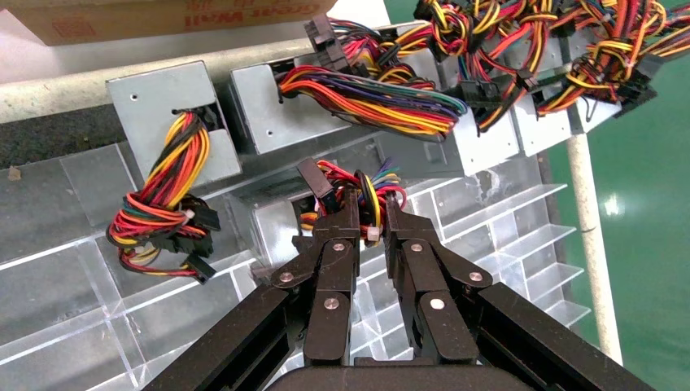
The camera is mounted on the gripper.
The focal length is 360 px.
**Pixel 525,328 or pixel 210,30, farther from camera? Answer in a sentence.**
The more distant is pixel 210,30.

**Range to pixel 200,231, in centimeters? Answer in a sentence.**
It's roughly 25.5 cm from the lens.

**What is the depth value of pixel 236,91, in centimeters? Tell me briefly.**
25.8 cm, roughly.

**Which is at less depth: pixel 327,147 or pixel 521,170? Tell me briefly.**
pixel 327,147

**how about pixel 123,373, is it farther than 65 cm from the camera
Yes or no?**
No.

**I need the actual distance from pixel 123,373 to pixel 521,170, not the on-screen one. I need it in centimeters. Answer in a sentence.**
That's roughly 61.8 cm.

